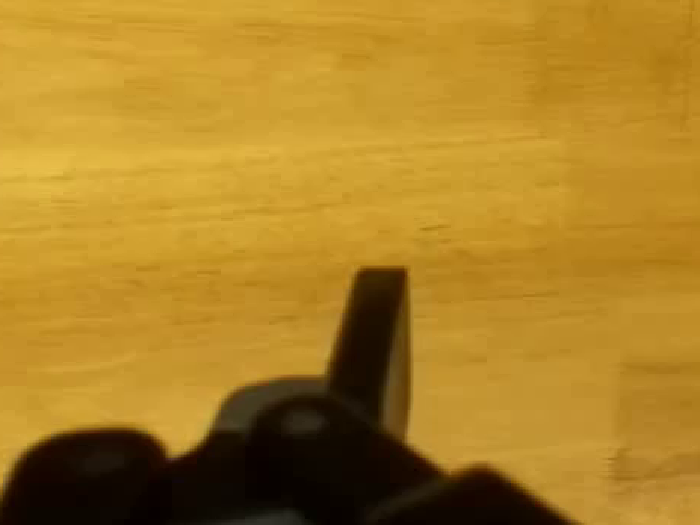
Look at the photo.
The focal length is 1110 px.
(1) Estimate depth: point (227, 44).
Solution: 18 inches
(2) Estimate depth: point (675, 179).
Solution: 18 inches
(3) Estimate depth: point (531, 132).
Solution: 18 inches
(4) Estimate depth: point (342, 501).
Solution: 4 inches
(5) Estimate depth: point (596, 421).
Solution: 20 inches
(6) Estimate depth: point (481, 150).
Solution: 18 inches
